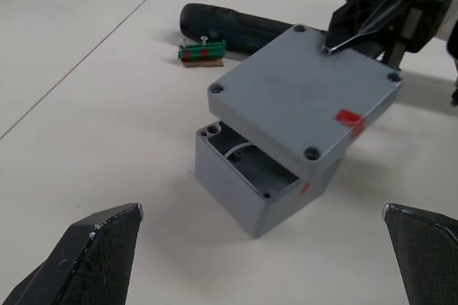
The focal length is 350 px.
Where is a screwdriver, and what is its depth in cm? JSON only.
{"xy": [229, 27], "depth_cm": 34.9}
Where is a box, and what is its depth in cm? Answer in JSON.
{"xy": [252, 183], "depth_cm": 20.8}
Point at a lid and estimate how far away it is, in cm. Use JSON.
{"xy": [306, 98], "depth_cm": 18.2}
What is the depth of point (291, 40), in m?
0.205
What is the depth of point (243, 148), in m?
0.221
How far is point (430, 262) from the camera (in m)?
0.078
